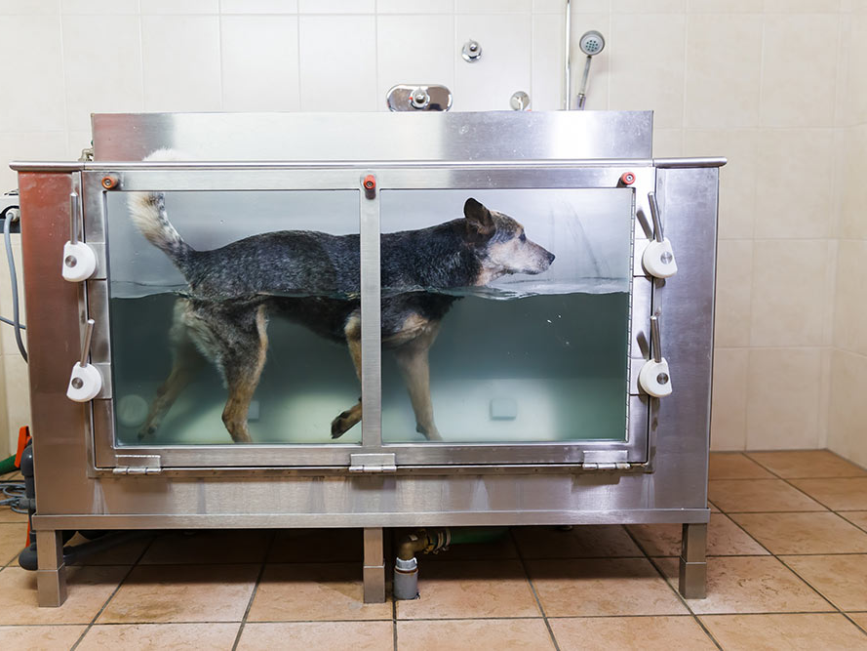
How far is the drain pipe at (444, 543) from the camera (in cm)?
161.3
